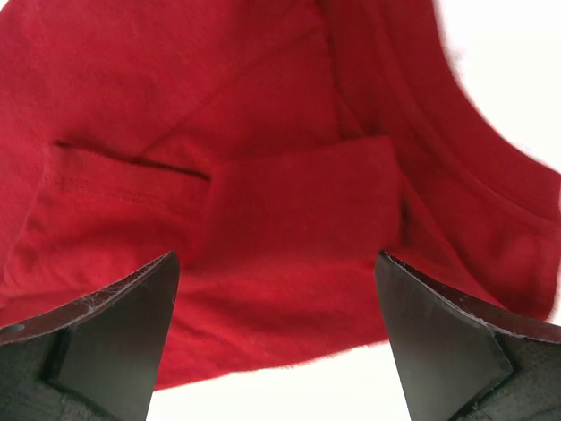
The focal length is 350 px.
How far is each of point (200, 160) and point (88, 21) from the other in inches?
3.07

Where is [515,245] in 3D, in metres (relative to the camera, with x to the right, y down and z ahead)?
(0.103, 0.016, 0.152)

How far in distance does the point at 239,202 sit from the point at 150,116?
5.8 centimetres

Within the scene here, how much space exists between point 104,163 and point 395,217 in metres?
0.146

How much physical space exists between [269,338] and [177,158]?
4.38 inches

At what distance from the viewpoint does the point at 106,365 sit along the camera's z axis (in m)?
0.088

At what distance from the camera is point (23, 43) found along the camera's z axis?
0.550 feet

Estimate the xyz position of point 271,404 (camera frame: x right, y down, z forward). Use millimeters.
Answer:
(-6, 128, 228)

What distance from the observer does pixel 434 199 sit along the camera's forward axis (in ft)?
0.503

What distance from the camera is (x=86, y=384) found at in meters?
0.079

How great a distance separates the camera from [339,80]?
0.144m

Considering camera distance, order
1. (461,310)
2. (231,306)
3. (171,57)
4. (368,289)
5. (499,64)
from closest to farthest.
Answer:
(461,310) → (499,64) → (171,57) → (368,289) → (231,306)

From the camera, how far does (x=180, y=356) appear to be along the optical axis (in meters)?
0.225

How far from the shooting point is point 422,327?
10.1 centimetres

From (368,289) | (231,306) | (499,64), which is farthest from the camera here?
(231,306)

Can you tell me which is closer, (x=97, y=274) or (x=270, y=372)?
(x=97, y=274)

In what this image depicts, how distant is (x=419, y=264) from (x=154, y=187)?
136 millimetres

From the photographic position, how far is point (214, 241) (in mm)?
169

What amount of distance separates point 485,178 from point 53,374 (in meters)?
0.159

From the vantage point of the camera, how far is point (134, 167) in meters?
0.179

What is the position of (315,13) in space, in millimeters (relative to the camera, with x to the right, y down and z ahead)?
(14, -77, 136)

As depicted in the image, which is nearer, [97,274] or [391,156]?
[391,156]

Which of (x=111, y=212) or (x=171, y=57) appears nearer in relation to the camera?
(x=171, y=57)
